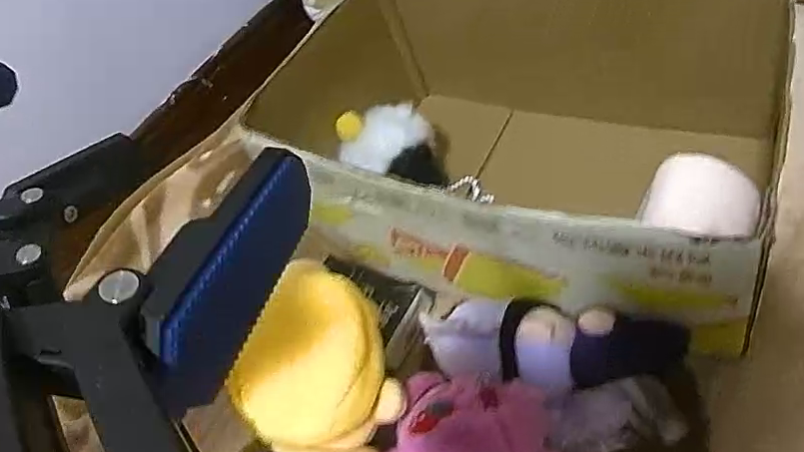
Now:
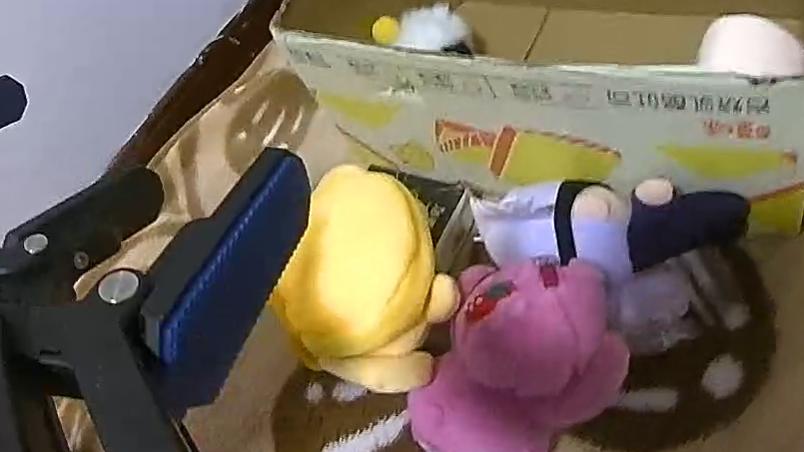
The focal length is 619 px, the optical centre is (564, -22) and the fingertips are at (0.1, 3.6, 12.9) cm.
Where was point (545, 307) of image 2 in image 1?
[484, 425]
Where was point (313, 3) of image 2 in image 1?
[276, 104]
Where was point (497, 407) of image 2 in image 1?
out of view
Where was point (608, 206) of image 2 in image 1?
[552, 329]
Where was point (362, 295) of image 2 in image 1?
[314, 393]
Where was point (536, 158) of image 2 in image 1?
[487, 276]
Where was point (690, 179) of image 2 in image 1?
[634, 309]
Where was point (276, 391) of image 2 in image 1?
out of view
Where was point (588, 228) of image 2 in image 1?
[532, 350]
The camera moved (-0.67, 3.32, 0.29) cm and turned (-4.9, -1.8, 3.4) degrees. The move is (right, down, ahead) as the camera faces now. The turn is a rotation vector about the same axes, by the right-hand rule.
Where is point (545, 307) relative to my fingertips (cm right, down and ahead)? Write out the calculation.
Same point in image 1: (484, 425)
Lens distortion: too large to triangulate
Estimated depth ≈ 17.9 cm
Right of the camera ≈ -0.6 cm
Down from the camera ≈ 10.6 cm
Offset = (right, down, depth) − fingertips = (-0.6, 10.6, 17.9) − (0.1, 3.6, 12.9) = (-0.7, 7.0, 5.0) cm
Would closing now pinch that exact spot? no
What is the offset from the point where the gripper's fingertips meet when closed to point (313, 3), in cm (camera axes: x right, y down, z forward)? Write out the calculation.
Same point in image 1: (276, 104)
Lens distortion: too large to triangulate
Estimated depth ≈ 29.8 cm
Right of the camera ≈ -12.9 cm
Down from the camera ≈ 1.3 cm
Offset = (right, down, depth) − fingertips = (-12.9, 1.3, 29.8) − (0.1, 3.6, 12.9) = (-13.0, -2.3, 16.9) cm
Would closing now pinch that exact spot? no
